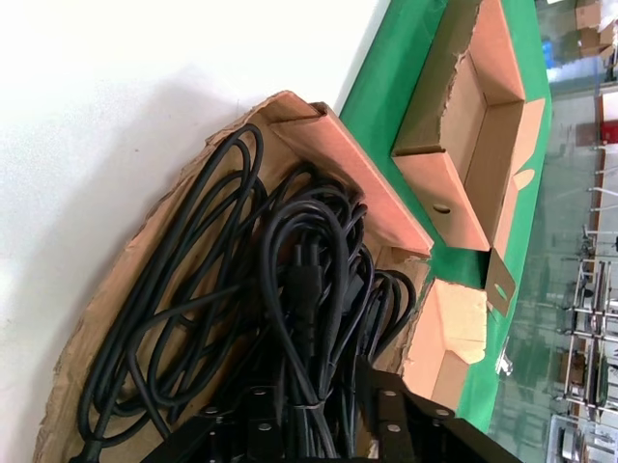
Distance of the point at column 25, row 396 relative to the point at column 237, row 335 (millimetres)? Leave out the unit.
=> 100
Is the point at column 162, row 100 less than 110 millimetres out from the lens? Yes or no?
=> No
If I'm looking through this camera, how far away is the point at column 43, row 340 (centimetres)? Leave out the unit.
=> 17.0
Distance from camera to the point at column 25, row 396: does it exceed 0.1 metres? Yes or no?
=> Yes
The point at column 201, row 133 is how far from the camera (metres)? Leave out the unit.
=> 0.223
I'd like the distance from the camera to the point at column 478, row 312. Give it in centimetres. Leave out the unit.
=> 38.9
